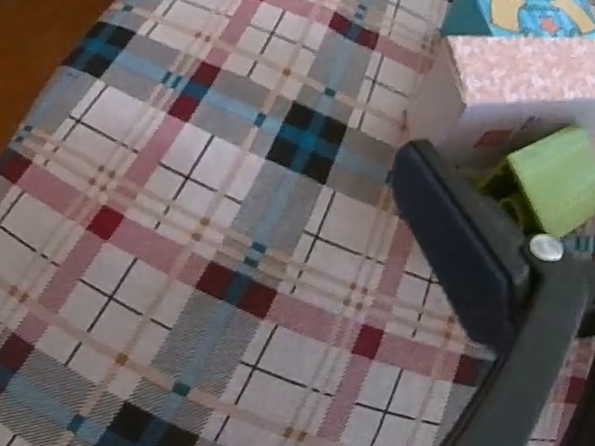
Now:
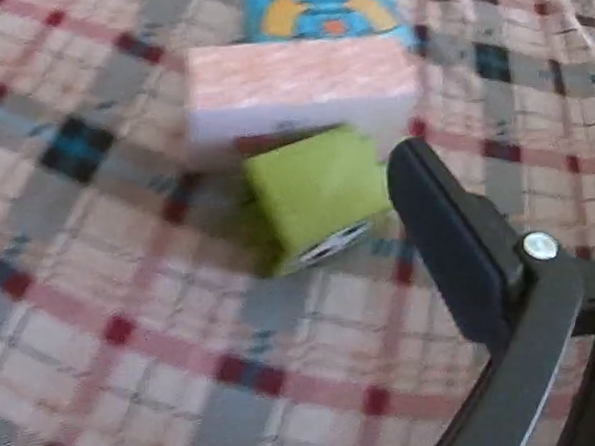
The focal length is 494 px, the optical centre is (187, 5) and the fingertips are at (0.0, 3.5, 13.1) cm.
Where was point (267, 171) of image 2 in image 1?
[523, 167]
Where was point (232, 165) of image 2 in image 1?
[470, 158]
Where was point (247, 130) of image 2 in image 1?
[500, 125]
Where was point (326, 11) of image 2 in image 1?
[539, 8]
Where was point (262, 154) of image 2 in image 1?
[518, 150]
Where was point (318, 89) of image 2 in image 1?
[565, 87]
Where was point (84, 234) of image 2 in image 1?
[326, 238]
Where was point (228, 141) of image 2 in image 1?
[477, 135]
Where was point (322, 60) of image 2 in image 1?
[562, 58]
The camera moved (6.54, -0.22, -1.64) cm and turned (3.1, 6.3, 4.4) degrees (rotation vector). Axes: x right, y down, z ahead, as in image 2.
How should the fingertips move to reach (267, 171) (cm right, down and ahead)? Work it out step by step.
In image 1: (523, 167)
Lens distortion: too large to triangulate
Estimated depth ≈ 13.7 cm
Right of the camera ≈ 2.3 cm
Down from the camera ≈ 4.8 cm
From the fingertips = (right, down, depth) - fingertips = (2.3, 4.8, 13.7) - (0.0, 3.5, 13.1) = (2.3, 1.3, 0.6) cm
Would the fingertips close on that exact spot? maybe
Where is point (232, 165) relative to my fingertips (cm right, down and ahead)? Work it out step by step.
In image 1: (470, 158)
Lens distortion: too large to triangulate
Estimated depth ≈ 16.0 cm
Right of the camera ≈ 1.5 cm
Down from the camera ≈ 5.4 cm
From the fingertips = (right, down, depth) - fingertips = (1.5, 5.4, 16.0) - (0.0, 3.5, 13.1) = (1.5, 1.9, 2.9) cm
Would the fingertips close on that exact spot? no
